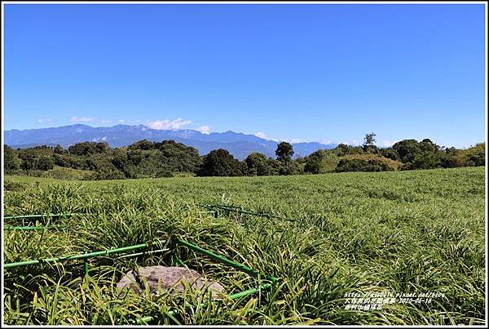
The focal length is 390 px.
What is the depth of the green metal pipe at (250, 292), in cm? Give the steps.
Edges: (230, 298), (271, 284)
Physical size ≈ 21.9 cm
Apparent size = √((271 − 230)² + (298 − 284)²) = 43 px
Distance from the camera = focal length × physical size / apparent size = 390 × 21.9 / 43 = 198.6 cm
